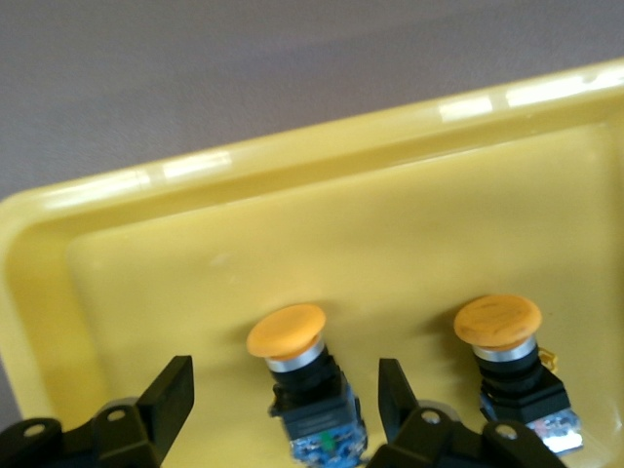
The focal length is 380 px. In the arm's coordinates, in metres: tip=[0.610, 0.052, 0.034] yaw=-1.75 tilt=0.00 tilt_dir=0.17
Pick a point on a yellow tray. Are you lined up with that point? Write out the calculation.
Yellow tray: pixel (292, 235)
Going straight down, the gripper lands at: (290, 363)
Error right in the picture ≈ 0.001 m
Error up in the picture ≈ 0.056 m
Picture right, in the arm's axes = (cos(yaw), sin(yaw)) = (cos(-1.75), sin(-1.75)) = (-0.178, -0.984)
Picture up, in the arm's axes = (-sin(yaw), cos(yaw)) = (0.984, -0.178)
Move = error right × picture right + error up × picture up = 0.001 × (-0.178, -0.984) + 0.056 × (0.984, -0.178) = (0.055, -0.011) m
Target = tip + move = (0.610, 0.052) + (0.055, -0.011) = (0.665, 0.041) m
Length of the move = √(0.055² + (-0.011)²) = 0.056 m
Lined up (within 0.02 m)? 0.056 ≥ 0.02, so no
